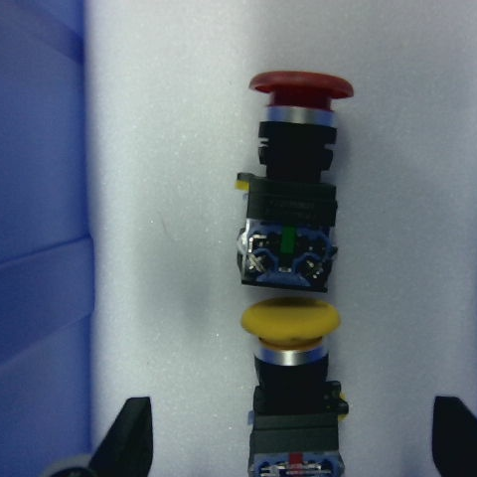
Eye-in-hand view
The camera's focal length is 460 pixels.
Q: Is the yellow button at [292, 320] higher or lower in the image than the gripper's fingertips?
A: The yellow button at [292, 320] is higher in the image.
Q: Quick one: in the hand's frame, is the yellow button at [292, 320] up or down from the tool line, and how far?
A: Go 2.5 cm up.
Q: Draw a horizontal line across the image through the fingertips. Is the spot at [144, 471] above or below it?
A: The spot at [144, 471] appears below the fingertips in the image.
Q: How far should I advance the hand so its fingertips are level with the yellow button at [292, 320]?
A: Around 1.9 cm forward.
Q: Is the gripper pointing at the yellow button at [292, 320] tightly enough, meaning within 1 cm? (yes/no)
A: no
